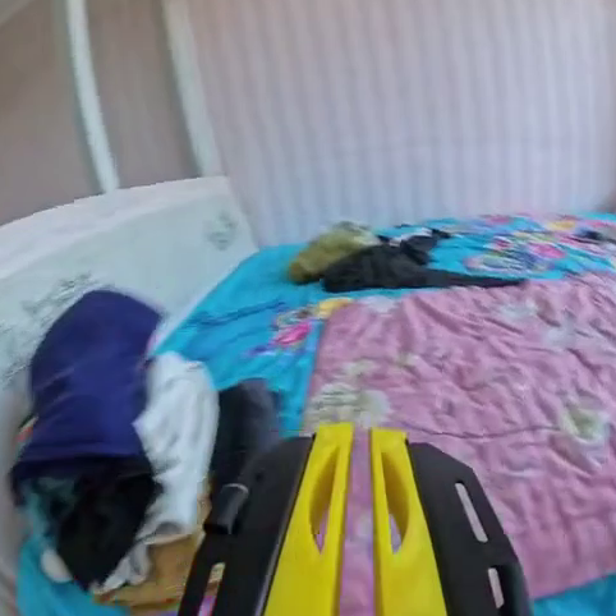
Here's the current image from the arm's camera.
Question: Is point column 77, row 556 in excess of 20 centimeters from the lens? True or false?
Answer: true

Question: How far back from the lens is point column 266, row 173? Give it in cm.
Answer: About 225.9 centimeters.

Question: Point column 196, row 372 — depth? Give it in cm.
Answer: It's about 58.2 centimeters away.

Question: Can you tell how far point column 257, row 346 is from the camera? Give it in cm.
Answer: Roughly 101.8 centimeters from the viewpoint.

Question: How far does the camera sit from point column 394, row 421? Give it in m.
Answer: Point column 394, row 421 sits about 0.549 meters away.

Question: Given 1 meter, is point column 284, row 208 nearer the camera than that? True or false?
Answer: false

